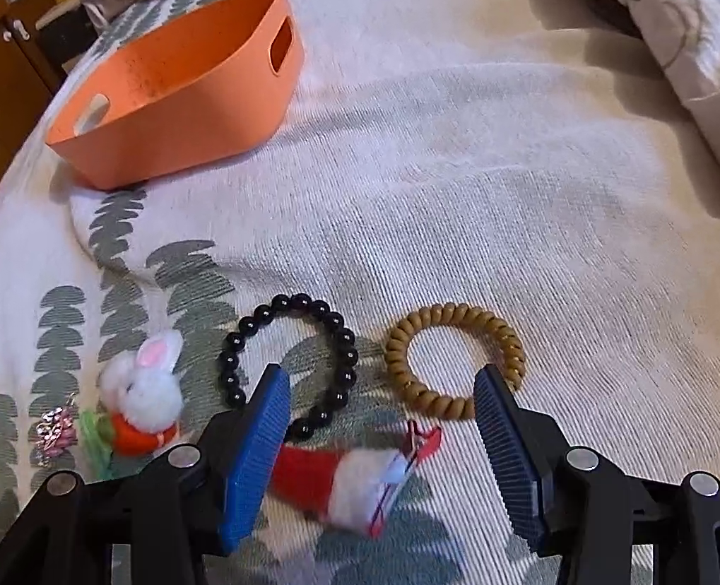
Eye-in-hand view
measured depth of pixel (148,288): 9.1 in
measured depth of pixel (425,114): 9.6 in
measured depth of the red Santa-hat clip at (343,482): 5.1 in
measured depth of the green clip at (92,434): 7.7 in
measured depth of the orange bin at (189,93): 8.3 in
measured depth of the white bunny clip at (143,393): 6.6 in
